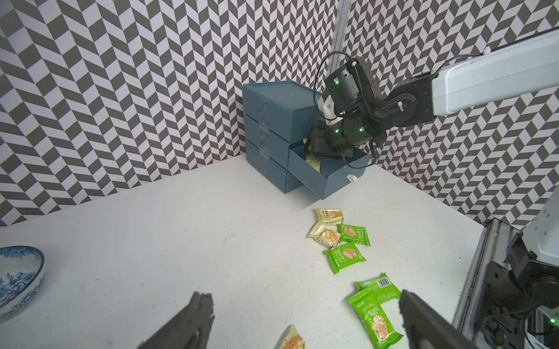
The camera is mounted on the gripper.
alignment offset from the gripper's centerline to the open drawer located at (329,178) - 8 centimeters to the right, 10 centimeters down
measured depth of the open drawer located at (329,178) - 45 centimeters
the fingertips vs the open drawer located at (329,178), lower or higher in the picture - lower
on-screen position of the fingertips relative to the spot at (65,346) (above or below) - above
